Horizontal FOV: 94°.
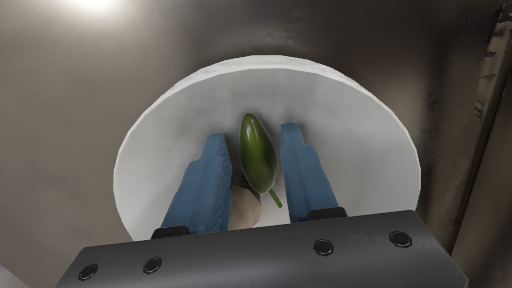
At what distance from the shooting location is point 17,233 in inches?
9.72

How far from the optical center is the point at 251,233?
65mm

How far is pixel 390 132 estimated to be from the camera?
0.399 ft

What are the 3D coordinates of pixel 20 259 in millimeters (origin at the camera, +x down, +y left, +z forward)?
(129, 263, 268)

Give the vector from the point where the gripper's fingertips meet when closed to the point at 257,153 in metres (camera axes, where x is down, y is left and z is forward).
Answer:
(0.004, -0.001, -0.010)

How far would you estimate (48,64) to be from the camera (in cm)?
16.3

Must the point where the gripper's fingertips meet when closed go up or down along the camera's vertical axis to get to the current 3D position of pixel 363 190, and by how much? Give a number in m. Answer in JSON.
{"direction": "down", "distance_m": 0.030}

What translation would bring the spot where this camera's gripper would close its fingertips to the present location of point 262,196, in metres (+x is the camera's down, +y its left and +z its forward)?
(0.039, -0.006, 0.034)

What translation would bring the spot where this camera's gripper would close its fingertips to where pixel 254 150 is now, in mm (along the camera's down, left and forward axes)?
(2, 0, -11)

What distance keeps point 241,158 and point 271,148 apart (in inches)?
0.79

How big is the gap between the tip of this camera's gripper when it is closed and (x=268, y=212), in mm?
70

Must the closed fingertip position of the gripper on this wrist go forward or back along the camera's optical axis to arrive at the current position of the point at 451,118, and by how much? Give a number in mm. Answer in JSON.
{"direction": "forward", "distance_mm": 28}

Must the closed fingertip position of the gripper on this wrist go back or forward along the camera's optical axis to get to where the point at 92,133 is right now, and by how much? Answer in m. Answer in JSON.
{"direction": "forward", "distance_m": 0.036}

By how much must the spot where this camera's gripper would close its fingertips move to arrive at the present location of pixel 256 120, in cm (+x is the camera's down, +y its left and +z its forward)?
(-1.6, -0.1, -1.1)

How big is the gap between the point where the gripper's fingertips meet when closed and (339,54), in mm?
83

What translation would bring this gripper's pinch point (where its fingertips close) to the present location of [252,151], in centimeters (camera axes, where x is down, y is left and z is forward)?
(0.2, 0.2, -1.0)

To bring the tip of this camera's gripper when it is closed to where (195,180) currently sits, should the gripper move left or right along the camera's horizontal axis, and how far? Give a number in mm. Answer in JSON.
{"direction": "left", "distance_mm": 27}

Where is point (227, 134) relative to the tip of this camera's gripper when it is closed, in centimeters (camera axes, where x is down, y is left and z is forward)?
(-0.8, 1.8, 0.5)

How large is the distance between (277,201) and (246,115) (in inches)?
2.69
